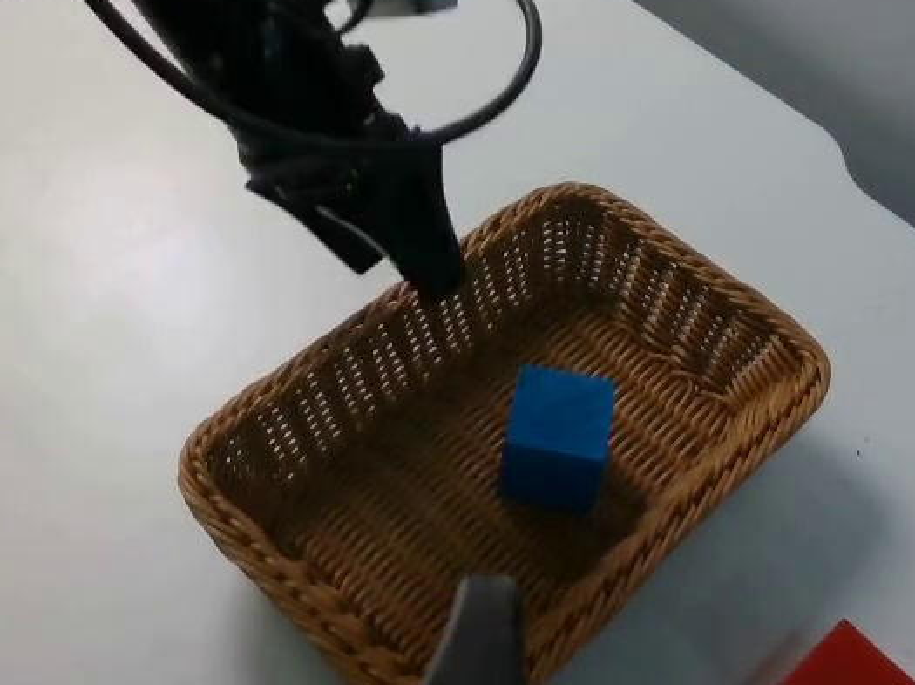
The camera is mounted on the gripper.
- How far should the jaws open to grab the blue cube (inches)? Roughly is fine. Digits only.
= 2
- Give the true size of the blue cube along its longest axis. Measure in inches. Roughly is fine. Digits only.
= 3
- From this vantage point, how far off is the blue cube (inches)? Roughly is fine. Digits only.
= 20
- At what distance from the camera does the basket appear (inches)? Roughly is fine. Digits only.
= 22
